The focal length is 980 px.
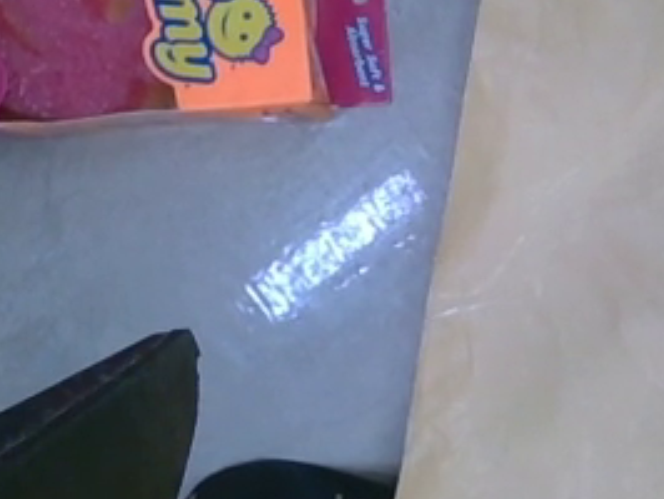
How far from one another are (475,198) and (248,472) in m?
0.13

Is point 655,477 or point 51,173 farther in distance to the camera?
point 51,173

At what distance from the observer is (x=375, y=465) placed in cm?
35.8

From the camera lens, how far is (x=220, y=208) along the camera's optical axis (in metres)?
0.37

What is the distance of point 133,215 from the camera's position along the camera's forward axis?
37.4cm

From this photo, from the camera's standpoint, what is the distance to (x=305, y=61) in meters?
0.32

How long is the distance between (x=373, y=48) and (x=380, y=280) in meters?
0.08

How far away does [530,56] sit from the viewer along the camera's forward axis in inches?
13.10

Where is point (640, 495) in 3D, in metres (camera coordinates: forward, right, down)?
(0.334, 0.108, 0.087)

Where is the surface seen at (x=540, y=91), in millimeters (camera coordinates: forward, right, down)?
(333, 72, -55)

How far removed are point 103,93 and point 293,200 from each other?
73 mm

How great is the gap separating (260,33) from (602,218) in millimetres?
131

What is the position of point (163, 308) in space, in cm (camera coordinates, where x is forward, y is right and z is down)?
(37.4, -5.9, 2.1)

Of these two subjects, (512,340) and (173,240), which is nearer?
(512,340)

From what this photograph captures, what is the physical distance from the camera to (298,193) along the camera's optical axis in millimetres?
359

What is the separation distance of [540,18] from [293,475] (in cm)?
18.6

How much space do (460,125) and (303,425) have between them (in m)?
0.12

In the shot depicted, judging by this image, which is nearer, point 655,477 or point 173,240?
point 655,477

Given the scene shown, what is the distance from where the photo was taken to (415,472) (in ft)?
1.14

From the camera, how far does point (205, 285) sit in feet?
1.21

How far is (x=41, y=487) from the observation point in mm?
109
